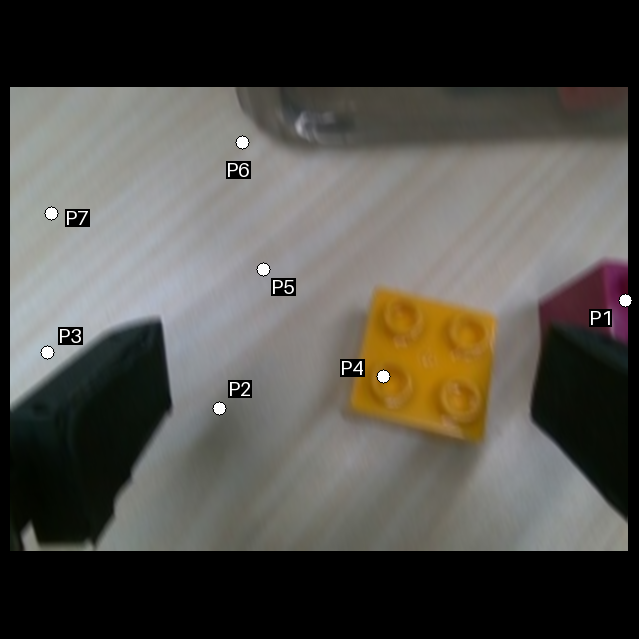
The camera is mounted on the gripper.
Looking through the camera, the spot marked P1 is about 9.7 centimetres away.
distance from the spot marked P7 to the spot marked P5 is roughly 7.2 centimetres
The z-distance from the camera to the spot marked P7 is 13.3 centimetres.
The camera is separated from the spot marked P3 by 11.8 centimetres.
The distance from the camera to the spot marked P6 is 14.4 centimetres.
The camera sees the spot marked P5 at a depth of 12.9 centimetres.
